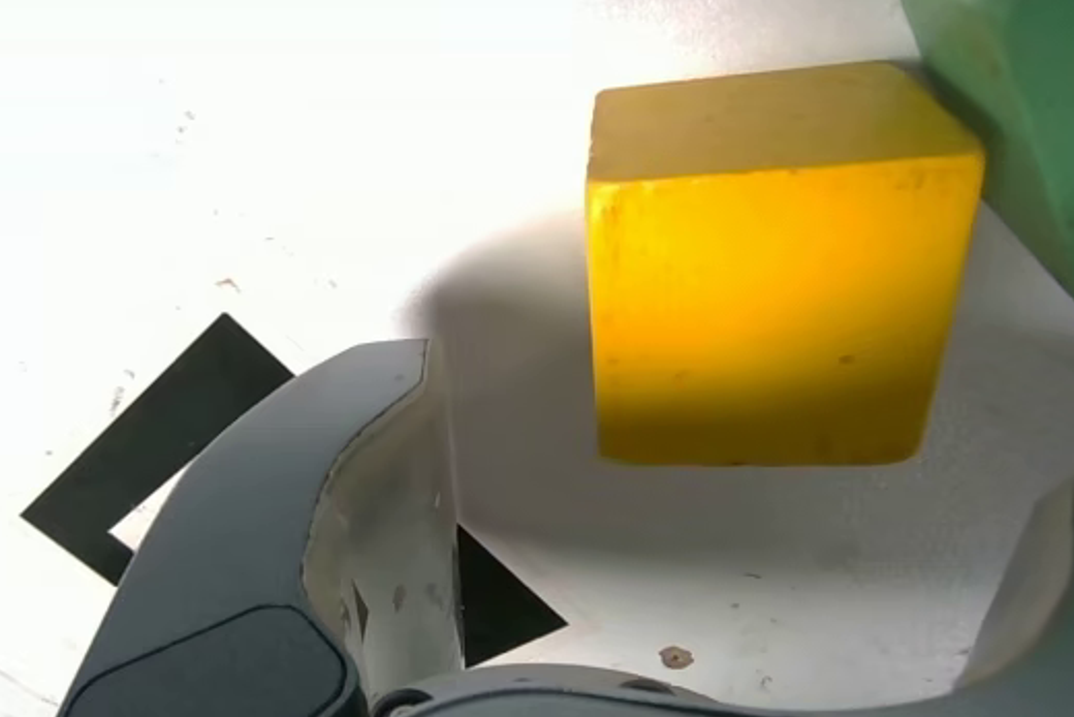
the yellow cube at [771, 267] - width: 40 millimetres
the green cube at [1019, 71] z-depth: 75 millimetres
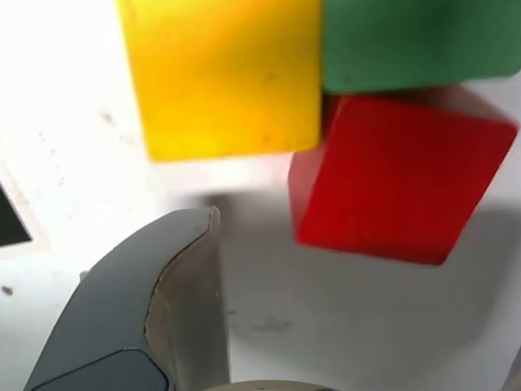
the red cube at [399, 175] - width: 38 millimetres
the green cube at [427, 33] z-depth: 81 millimetres
